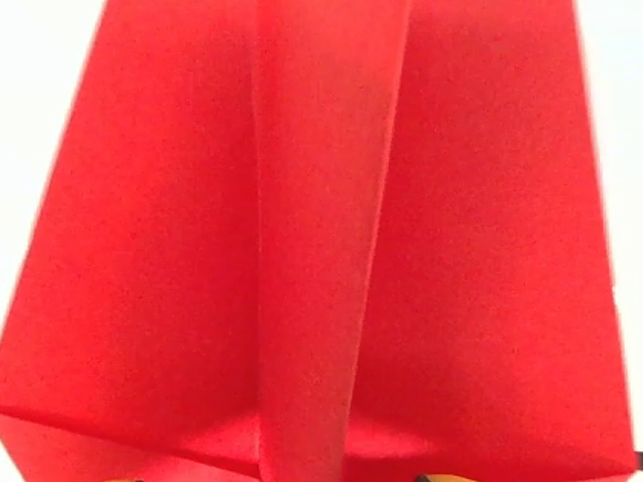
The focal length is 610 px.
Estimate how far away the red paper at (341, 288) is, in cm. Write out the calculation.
Real size ≈ 11.4 cm
Opposite edges: (16, 296), (610, 283)
Apparent size = √((610 − 16)² + (296 − 283)²) = 594 px
Distance from the camera = focal length × real size ÷ apparent size = 610 × 11.4 ÷ 594 = 11.7 cm
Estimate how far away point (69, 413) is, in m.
0.114
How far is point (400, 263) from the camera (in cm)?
11.6
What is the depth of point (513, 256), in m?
0.115
